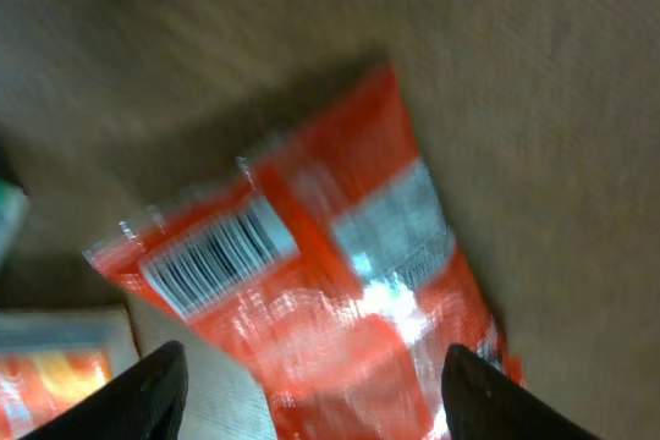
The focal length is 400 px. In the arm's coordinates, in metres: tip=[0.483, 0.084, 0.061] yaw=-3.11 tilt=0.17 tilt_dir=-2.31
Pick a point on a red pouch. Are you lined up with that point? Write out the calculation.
Red pouch: at (307, 267)
Spot straight below the gripper: (299, 294)
Error right in the image ~ 0.002 m
Error up in the image ~ 0.010 m
Image right, in the arm's axes = (cos(yaw), sin(yaw)) = (cos(-3.11), sin(-3.11)) = (-1.000, -0.032)
Image up, in the arm's axes = (-sin(yaw), cos(yaw)) = (0.032, -1.000)
Move = error right * image right + error up * image up = 0.002 * (-1.000, -0.032) + 0.010 * (0.032, -1.000) = (-0.002, -0.010) m
Target = tip + move = (0.483, 0.084) + (-0.002, -0.010) = (0.481, 0.074) m
Length of the move = sqrt((-0.002)**2 + (-0.010)**2) = 0.010 m
Lined up (within 0.02 m)? 0.010 < 0.02, so yes
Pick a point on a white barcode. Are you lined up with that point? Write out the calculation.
White barcode: at (227, 252)
Spot straight below the gripper: (299, 294)
Error right in the image ~ -0.023 m
Error up in the image ~ 0.016 m
Image right, in the arm's axes = (cos(yaw), sin(yaw)) = (cos(-3.11), sin(-3.11)) = (-1.000, -0.032)
Image up, in the arm's axes = (-sin(yaw), cos(yaw)) = (0.032, -1.000)
Move = error right * image right + error up * image up = -0.023 * (-1.000, -0.032) + 0.016 * (0.032, -1.000) = (0.024, -0.015) m
Target = tip + move = (0.483, 0.084) + (0.024, -0.015) = (0.507, 0.069) m
Length of the move = sqrt(0.024**2 + (-0.015)**2) = 0.028 m
Lined up (within 0.02 m)? 0.028 >= 0.02, so no
